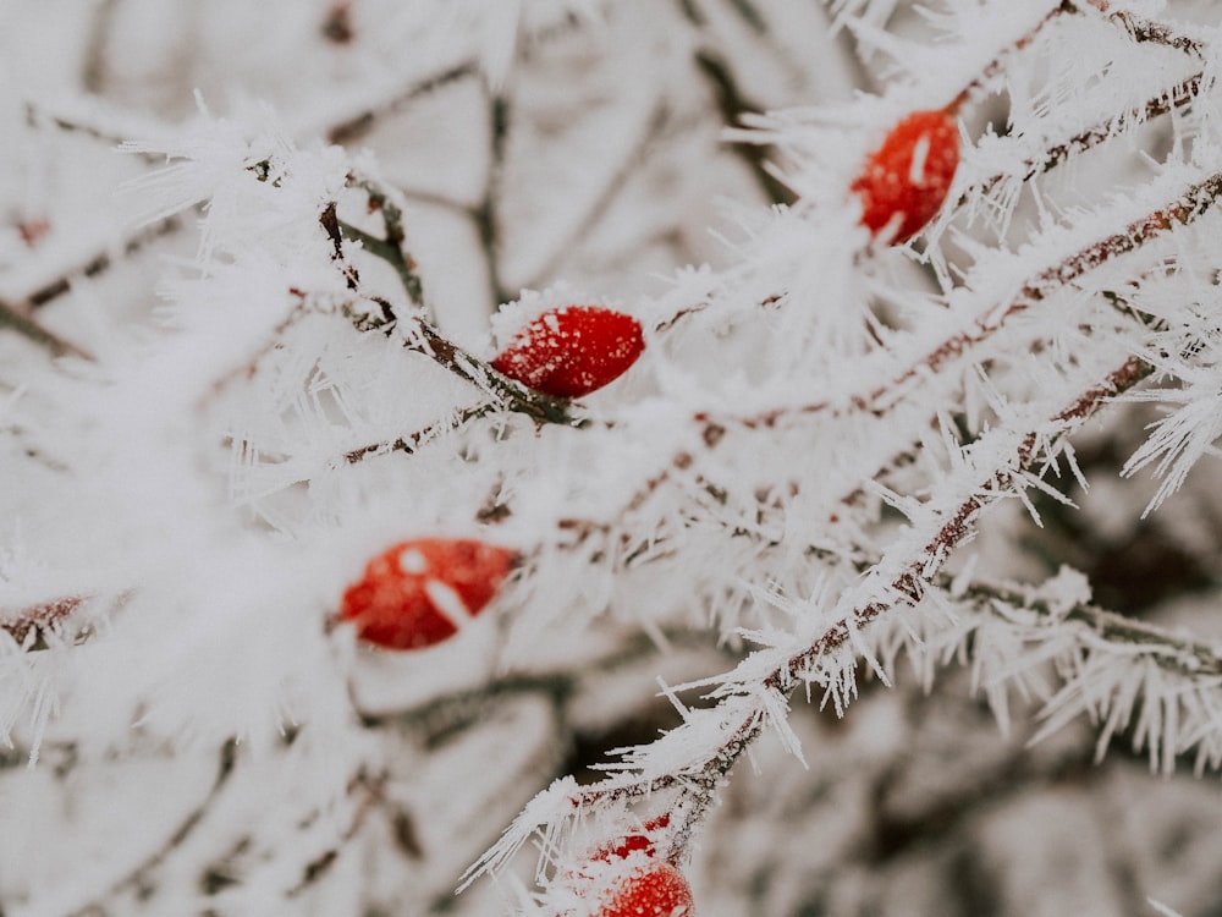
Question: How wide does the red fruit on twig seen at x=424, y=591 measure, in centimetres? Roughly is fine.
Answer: Around 1 centimetre, I'd say.

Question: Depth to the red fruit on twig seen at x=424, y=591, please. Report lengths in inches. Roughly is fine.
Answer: It's 4 inches away.

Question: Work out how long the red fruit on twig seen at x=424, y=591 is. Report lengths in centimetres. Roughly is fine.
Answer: Around 2 centimetres, longest side.

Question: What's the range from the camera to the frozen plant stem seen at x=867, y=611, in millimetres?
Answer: Close to 135 millimetres.

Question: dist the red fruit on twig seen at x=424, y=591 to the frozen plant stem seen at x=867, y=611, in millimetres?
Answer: About 63 millimetres, straight-line.

